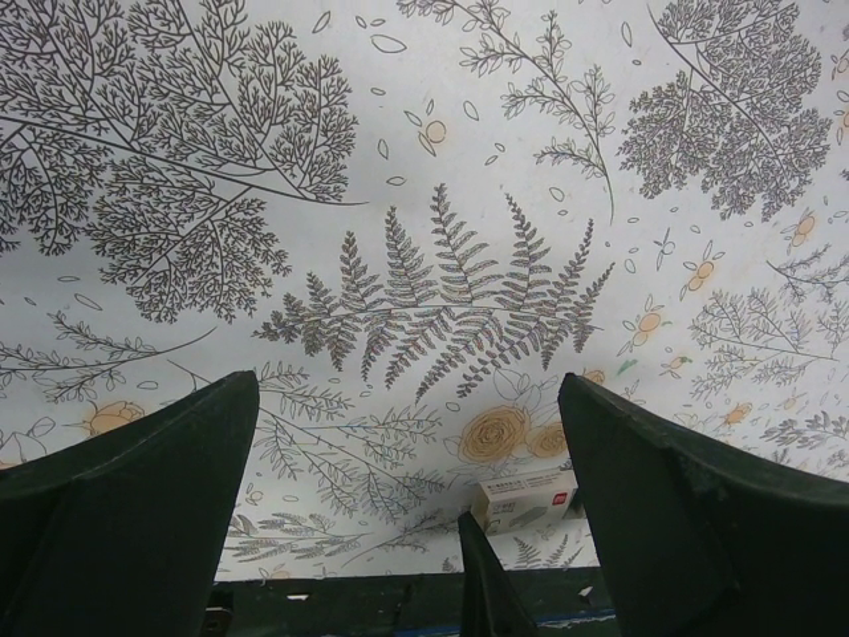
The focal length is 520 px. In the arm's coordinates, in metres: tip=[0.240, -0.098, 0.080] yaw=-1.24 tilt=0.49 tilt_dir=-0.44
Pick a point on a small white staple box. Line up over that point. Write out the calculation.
Small white staple box: pixel (511, 503)
Spot straight below the gripper: (354, 289)
Gap right in the image ≈ 0.080 m
Gap up in the image ≈ -0.145 m
Image right, in the arm's axes = (cos(yaw), sin(yaw)) = (cos(-1.24), sin(-1.24)) = (0.325, -0.946)
Image up, in the arm's axes = (-sin(yaw), cos(yaw)) = (0.946, 0.325)
Move = gap right × image right + gap up × image up = 0.080 × (0.325, -0.946) + (-0.145) × (0.946, 0.325) = (-0.111, -0.123) m
Goal = tip + move = (0.240, -0.098) + (-0.111, -0.123) = (0.129, -0.221) m
Distance to move = √((-0.111)² + (-0.123)²) = 0.166 m
Lined up before moving (within 0.02 m)? 0.166 ≥ 0.02, so no
